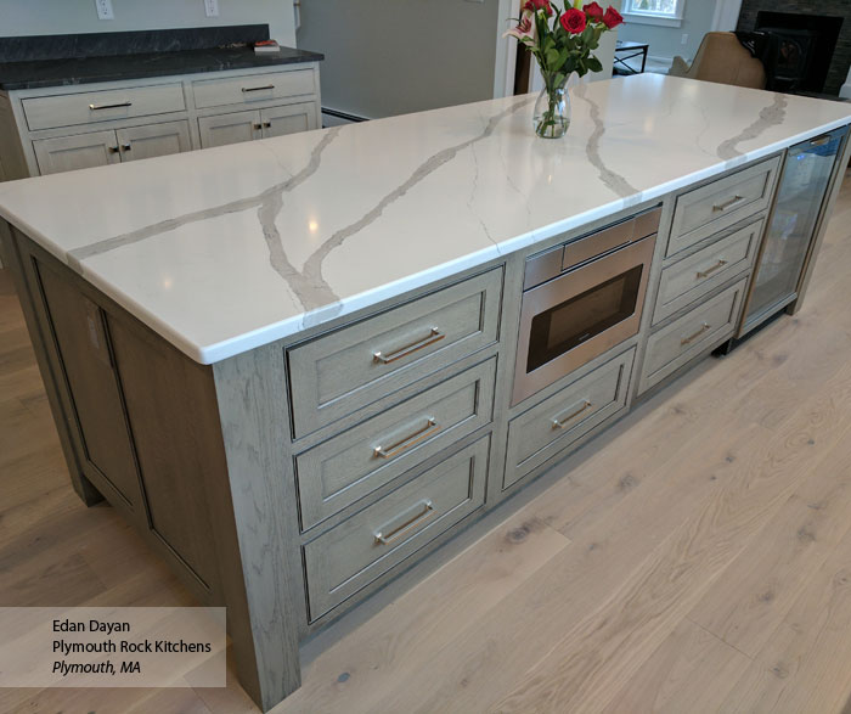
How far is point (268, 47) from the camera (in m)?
3.609
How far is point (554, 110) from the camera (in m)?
2.055
